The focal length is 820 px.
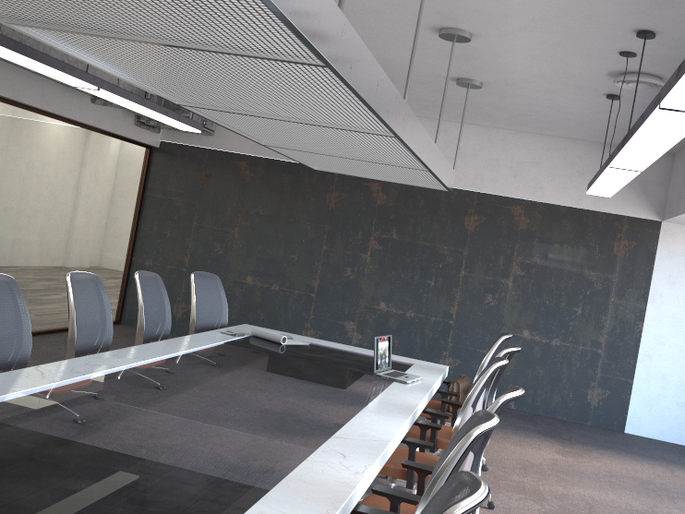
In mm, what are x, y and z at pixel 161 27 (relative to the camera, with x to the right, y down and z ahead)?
(-635, -805, 2854)

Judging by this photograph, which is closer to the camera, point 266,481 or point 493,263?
point 266,481

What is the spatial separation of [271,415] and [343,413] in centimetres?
50

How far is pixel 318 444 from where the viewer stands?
3775 millimetres

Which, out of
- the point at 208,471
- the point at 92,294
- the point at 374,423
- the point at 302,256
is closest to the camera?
the point at 208,471

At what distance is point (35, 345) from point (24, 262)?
2.94 feet

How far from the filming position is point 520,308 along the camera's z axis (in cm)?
998

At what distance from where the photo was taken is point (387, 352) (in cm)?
616

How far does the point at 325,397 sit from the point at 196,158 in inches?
263

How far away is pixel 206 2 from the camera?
240cm

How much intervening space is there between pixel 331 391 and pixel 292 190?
5.84m

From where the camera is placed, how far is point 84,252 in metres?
9.93

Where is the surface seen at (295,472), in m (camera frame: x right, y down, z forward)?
(-0.18, 0.85, 3.28)

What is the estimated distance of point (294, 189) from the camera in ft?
34.9

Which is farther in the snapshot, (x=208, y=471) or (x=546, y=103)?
(x=546, y=103)

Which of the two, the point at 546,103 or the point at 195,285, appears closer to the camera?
the point at 195,285

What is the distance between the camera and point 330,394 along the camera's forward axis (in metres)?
4.99

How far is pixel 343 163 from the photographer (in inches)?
275

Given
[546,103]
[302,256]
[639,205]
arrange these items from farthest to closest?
[302,256] > [639,205] > [546,103]

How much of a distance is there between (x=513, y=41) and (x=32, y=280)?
5.82m

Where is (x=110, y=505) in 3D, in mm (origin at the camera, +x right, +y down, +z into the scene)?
(-727, 777, 2595)

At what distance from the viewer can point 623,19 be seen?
5075 mm

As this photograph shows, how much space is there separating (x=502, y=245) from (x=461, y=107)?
192cm
